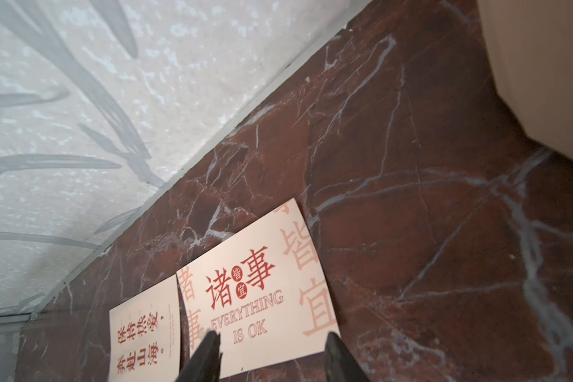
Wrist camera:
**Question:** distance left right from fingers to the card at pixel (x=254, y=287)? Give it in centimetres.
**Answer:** 1.3 to the left

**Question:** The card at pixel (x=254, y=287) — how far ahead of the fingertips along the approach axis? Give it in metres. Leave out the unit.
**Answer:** 0.081

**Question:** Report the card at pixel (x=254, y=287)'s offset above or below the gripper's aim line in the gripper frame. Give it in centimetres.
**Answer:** 5.3 down

